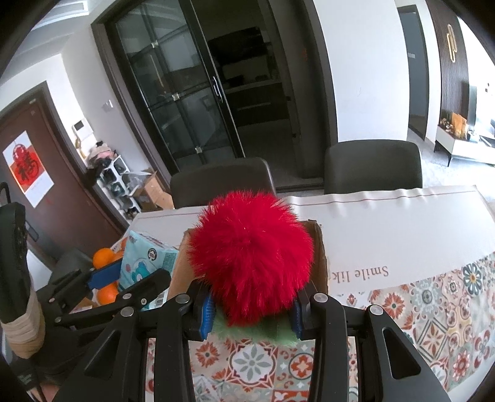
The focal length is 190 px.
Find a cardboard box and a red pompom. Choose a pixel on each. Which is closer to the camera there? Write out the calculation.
Cardboard box: at (182, 275), depth ≈ 30.2 cm
Red pompom: at (251, 249), depth ≈ 8.0 cm
Compare the depths: 8.0 < 30.2
Closer: red pompom
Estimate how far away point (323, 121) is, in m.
1.298
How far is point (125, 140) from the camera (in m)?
1.374
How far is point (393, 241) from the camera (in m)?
0.355
